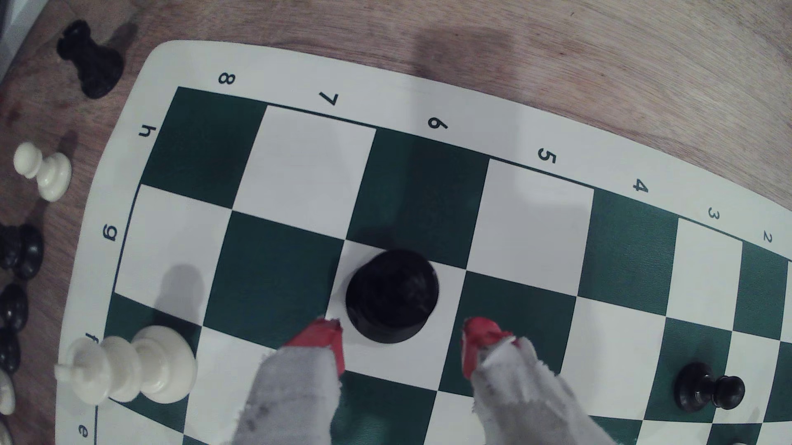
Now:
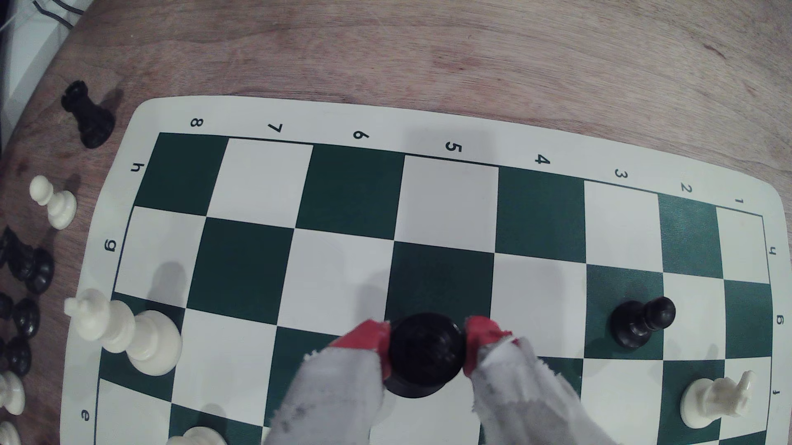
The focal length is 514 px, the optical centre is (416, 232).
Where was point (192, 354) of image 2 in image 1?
[209, 382]
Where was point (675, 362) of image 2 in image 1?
[721, 426]
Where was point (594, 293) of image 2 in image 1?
[667, 350]
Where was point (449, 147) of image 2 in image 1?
[542, 155]
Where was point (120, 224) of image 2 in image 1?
[123, 206]
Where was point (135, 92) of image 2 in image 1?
[151, 29]
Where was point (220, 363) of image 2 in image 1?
[243, 396]
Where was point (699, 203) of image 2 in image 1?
[776, 256]
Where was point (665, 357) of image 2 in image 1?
[714, 420]
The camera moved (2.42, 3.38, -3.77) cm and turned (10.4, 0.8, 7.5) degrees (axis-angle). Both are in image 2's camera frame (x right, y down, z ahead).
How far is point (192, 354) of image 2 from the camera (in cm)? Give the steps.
Same point in image 1: (209, 382)
Lens distortion: too large to triangulate
Estimated depth ≈ 16.5 cm
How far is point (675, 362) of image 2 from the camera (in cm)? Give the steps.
Same point in image 1: (721, 426)
Lens distortion: too large to triangulate
Estimated depth ≈ 17.6 cm
